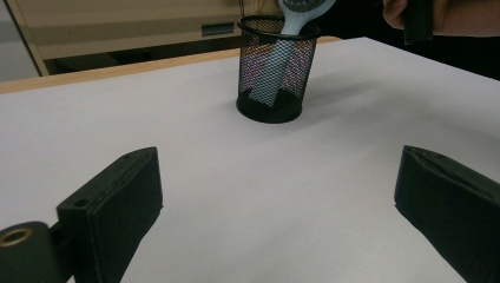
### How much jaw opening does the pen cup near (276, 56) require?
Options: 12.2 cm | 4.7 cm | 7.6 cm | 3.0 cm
7.6 cm

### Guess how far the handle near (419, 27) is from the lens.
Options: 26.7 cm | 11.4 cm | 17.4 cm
26.7 cm

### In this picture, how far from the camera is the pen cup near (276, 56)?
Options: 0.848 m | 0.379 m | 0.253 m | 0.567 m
0.253 m

